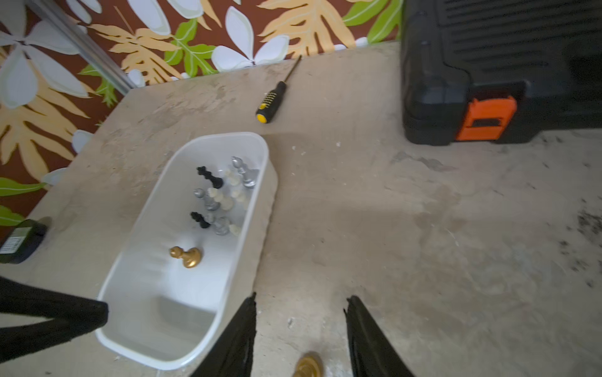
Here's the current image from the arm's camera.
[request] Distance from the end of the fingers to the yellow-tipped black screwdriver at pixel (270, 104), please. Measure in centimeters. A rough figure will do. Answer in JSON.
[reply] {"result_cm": 34}
